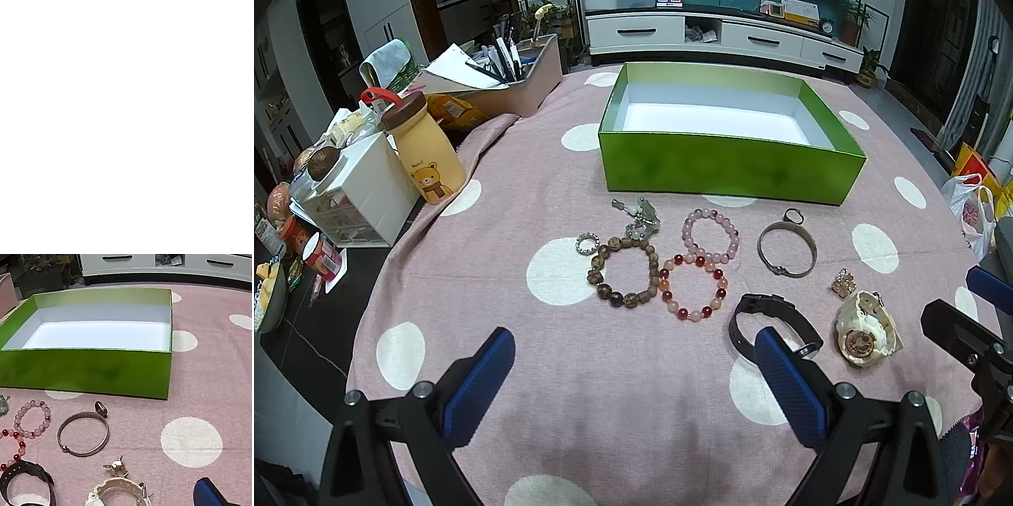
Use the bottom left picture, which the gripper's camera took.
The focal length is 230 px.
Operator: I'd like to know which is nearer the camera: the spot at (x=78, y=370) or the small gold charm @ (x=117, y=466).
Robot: The small gold charm @ (x=117, y=466)
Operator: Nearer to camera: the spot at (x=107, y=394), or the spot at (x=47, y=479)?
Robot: The spot at (x=47, y=479)
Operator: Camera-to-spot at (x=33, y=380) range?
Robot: About 0.313 meters
